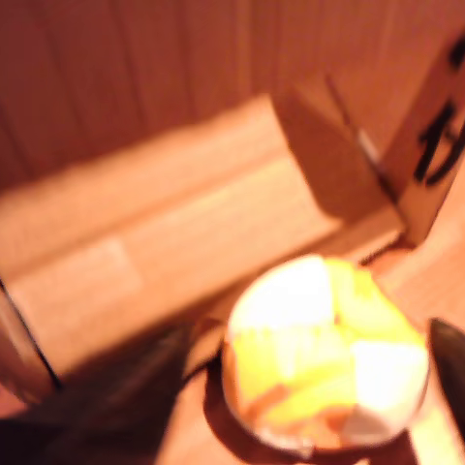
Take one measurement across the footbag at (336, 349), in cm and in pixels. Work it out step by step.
Real size ≈ 4.9 cm
Edges: (248, 428), (389, 302)
Apparent size = sqrt((389 - 248)^2 + (428 - 302)^2) = 189 px
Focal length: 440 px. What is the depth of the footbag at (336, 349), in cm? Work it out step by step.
Depth = focal length * real size / apparent size = 440 * 4.9 / 189 = 11.4 cm
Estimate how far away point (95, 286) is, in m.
0.137
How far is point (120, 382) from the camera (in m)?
0.091
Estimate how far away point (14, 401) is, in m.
0.141
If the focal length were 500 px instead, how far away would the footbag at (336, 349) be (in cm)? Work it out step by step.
Depth = focal length * real size / apparent size = 500 * 4.9 / 189 = 13.0 cm
